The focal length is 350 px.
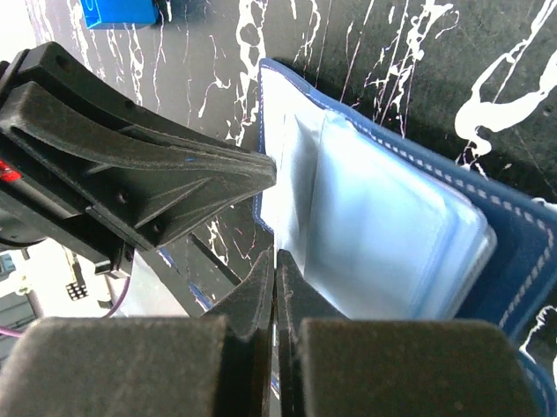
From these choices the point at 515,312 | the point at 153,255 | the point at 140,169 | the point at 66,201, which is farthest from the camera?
the point at 153,255

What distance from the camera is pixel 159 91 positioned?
0.29m

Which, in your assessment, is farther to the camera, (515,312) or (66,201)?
(66,201)

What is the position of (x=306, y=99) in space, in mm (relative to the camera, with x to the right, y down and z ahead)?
(12, -49, 155)

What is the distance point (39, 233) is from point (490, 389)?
19.9 cm

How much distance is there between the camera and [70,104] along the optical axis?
150mm

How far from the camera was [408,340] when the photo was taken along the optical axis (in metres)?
0.03

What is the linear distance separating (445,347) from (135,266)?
1.842 ft

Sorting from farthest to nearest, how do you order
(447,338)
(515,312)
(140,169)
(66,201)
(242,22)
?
(242,22) > (140,169) > (66,201) > (515,312) > (447,338)

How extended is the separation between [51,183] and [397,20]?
0.493 ft

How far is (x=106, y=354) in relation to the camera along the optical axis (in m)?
0.03

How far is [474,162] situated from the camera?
0.401 feet

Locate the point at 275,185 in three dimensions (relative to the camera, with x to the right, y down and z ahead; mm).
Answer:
(-2, -13, 191)

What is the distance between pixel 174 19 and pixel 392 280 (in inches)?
8.64

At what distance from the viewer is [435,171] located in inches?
4.99

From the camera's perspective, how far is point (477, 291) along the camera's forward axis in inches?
5.15

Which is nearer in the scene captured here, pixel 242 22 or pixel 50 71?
pixel 50 71

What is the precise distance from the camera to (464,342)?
0.104 ft

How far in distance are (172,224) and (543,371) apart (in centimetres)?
18.3

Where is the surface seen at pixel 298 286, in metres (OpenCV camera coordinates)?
(0.006, 0.023, 0.101)

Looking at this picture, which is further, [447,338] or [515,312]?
[515,312]

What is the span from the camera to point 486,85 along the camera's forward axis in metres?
0.11

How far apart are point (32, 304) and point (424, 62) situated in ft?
10.22
